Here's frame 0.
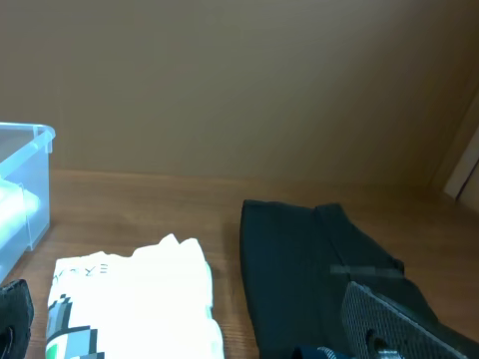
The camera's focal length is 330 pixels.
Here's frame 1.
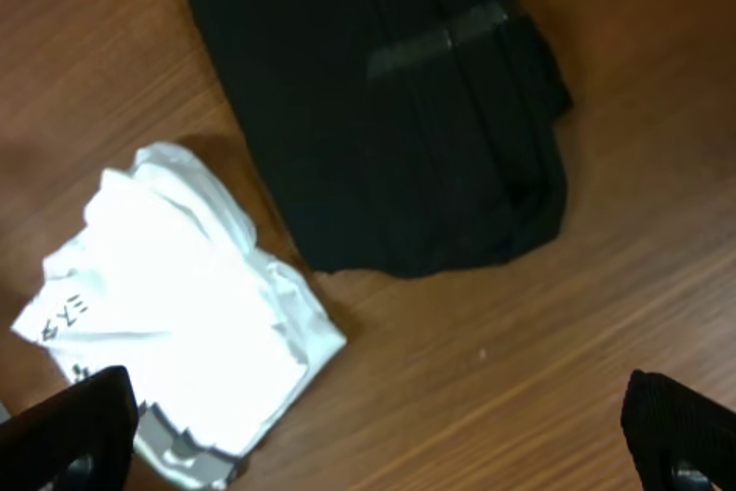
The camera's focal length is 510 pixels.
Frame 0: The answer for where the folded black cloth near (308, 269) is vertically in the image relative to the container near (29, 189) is down.
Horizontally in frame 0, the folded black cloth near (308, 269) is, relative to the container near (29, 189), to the right.
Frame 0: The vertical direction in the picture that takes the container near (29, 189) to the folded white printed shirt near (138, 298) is down.
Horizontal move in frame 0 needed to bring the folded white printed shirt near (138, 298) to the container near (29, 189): left.
